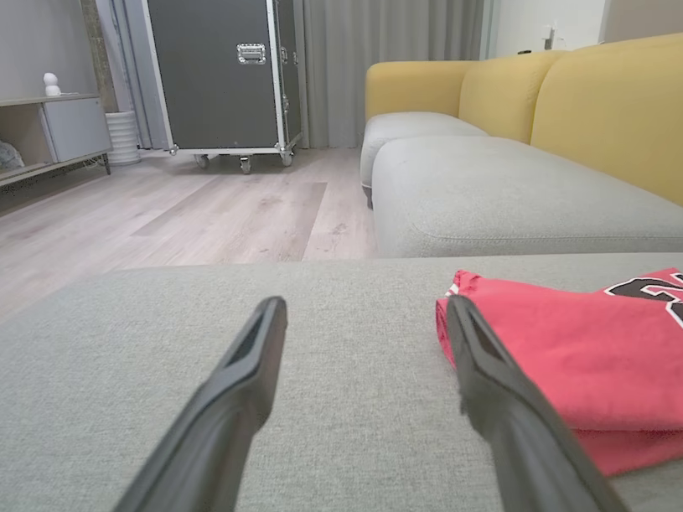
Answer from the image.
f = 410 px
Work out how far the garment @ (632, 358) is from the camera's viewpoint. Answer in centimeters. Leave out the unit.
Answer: 22.0
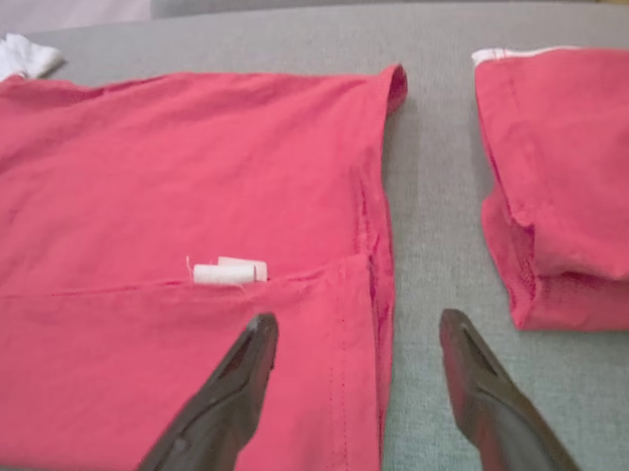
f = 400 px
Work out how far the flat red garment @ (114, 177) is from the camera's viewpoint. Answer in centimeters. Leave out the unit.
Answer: 25.0
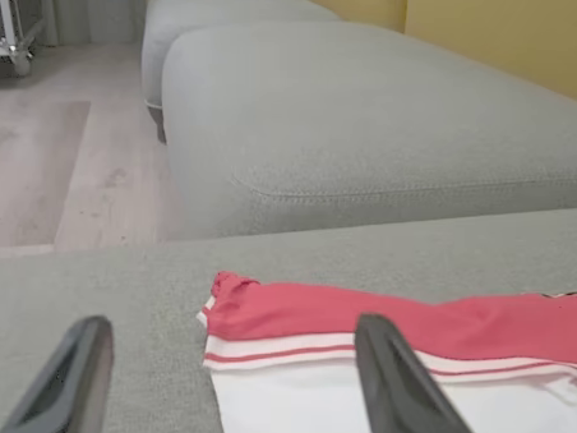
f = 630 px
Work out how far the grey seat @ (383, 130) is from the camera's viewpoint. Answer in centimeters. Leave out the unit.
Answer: 72.0
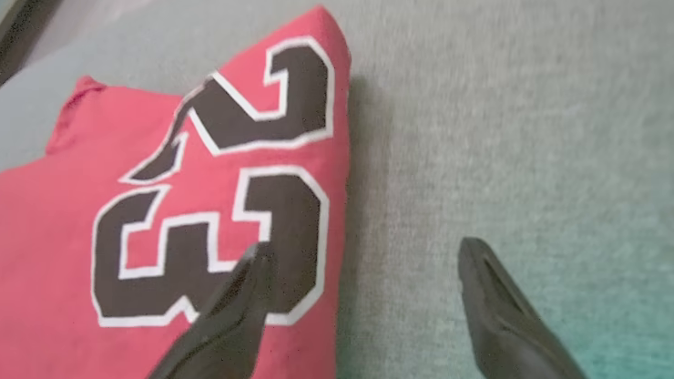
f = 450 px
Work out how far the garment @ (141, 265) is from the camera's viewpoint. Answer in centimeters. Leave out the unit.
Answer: 12.7
